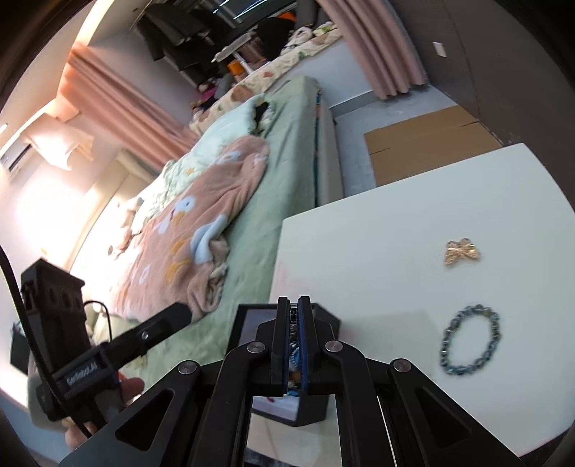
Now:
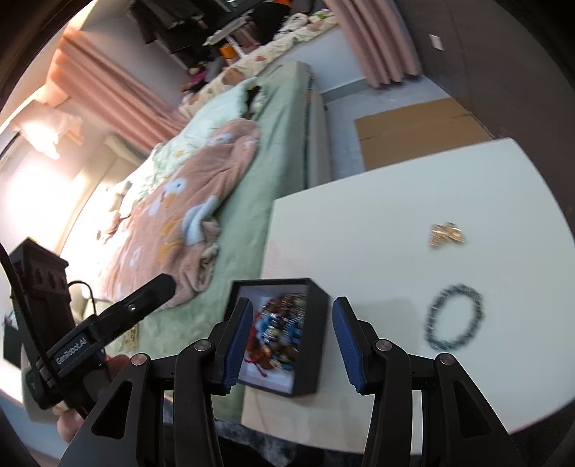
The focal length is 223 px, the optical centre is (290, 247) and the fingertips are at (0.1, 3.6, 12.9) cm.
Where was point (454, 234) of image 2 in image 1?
[469, 250]
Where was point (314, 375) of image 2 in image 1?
[322, 403]
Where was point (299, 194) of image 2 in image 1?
[309, 212]
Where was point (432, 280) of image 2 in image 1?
[448, 300]
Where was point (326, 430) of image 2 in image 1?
[333, 457]
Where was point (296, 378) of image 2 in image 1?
[300, 405]
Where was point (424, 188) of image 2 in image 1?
[437, 202]
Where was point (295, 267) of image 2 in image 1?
[305, 287]
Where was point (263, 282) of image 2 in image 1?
[269, 307]
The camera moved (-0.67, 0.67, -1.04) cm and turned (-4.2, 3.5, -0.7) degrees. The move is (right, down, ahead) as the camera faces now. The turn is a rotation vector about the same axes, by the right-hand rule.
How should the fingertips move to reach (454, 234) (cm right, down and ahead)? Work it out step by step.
Same point in image 1: (469, 250)
Lens distortion: too large to triangulate
Depth ~ 19.6 cm
Right of the camera ~ 18.1 cm
Down from the camera ~ -1.5 cm
From the fingertips = (right, down, depth) - fingertips = (18.1, -1.5, 19.6) - (0.1, 3.6, 12.9) = (18.0, -5.1, 6.7) cm
If I closed now, would that point be between the fingertips? no
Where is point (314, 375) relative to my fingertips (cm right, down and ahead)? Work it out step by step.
Same point in image 1: (322, 403)
Lens distortion: too large to triangulate
Depth ~ 19.9 cm
Right of the camera ~ 2.5 cm
Down from the camera ~ 13.1 cm
From the fingertips = (right, down, depth) - fingertips = (2.5, 13.1, 19.9) - (0.1, 3.6, 12.9) = (2.4, 9.5, 7.0) cm
If I closed now, would that point be between the fingertips? no
